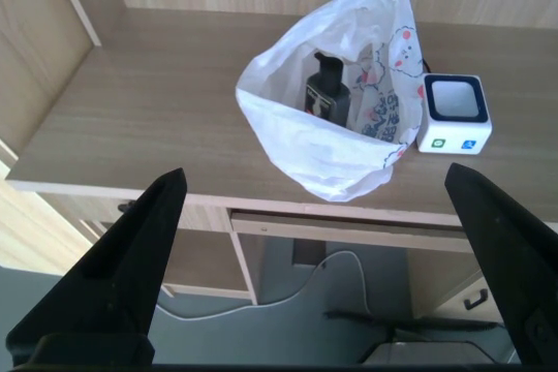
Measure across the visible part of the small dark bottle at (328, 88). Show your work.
Real size ≈ 5.9 cm
Opposite edges: (307, 84), (350, 93)
Size in pixels = √((350 - 307)² + (93 - 84)²) = 44 px
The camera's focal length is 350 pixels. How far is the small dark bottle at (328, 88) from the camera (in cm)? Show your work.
Distance = focal length × real size / size in pixels = 350 × 5.9 / 44 = 46.9 cm
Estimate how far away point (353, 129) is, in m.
0.552
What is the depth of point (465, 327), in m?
1.044
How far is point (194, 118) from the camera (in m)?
0.571
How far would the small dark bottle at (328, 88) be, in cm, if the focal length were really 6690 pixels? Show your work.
Distance = focal length × real size / size in pixels = 6690 × 5.9 / 44 = 897.1 cm
